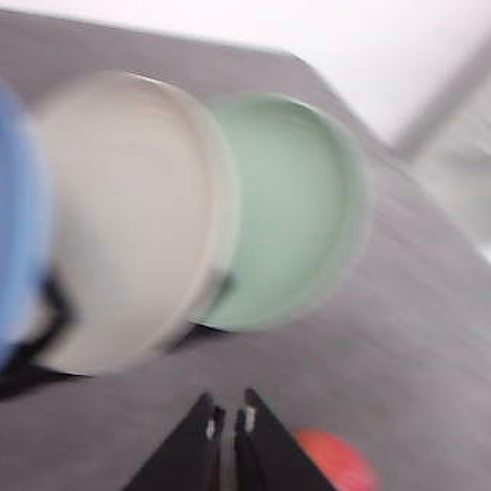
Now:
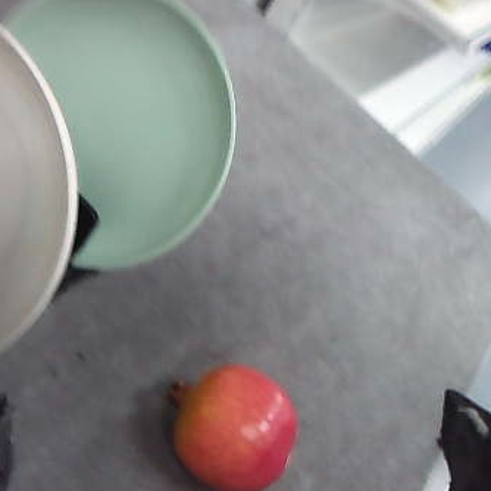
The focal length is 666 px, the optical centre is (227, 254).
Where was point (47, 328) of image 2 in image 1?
[169, 367]
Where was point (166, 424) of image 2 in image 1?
hidden
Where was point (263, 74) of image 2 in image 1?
[389, 205]
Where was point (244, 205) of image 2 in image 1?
[353, 309]
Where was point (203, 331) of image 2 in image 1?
[298, 405]
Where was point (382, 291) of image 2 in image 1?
[475, 417]
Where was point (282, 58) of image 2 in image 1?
[409, 195]
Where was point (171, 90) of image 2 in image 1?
[308, 190]
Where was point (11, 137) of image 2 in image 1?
[182, 197]
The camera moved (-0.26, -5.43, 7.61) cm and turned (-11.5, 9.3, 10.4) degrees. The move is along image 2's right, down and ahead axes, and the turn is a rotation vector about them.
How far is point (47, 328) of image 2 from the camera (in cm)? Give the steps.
Same point in image 1: (169, 367)
Lens distortion: small
Corrected for the turn = (169, 367) rotated by (11.5, -9.3, -10.4) degrees = (69, 252)
Shift in y = 252 - 328 = -76 px
Pixels from centre = 252 - 254 = -2 px
Depth = (focal length * move down - pixels from centre * move ahead) / shift = (666 * (-5.43) - (-2) * 7.61) / (-76) = (-3616.38 - (-15.22)) / (-76) = -3601.16 / (-76) = 47.4 cm
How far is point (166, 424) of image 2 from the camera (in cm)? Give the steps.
Same point in image 1: hidden, so can't triangulate
Depth by eye: about 46.9 cm
